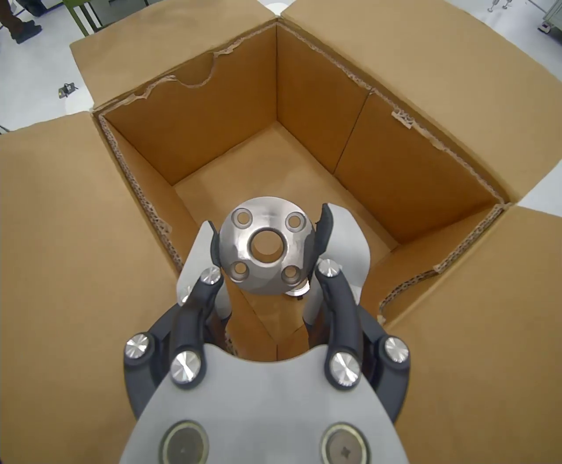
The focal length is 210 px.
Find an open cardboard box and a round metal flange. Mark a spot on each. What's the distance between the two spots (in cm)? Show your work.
Open cardboard box: at (307, 122), depth ≈ 30.7 cm
Round metal flange: at (245, 259), depth ≈ 11.3 cm
Difference across the image ≈ 18.1 cm
Depth difference = 30.7 − 11.3 = 19.4 cm
Total distance = √(difference across the image² + depth difference²) = √(18.1² + 19.4²) = 26.5 cm
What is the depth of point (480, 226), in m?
0.149
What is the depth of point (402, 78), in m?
0.178
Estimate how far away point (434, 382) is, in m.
0.104
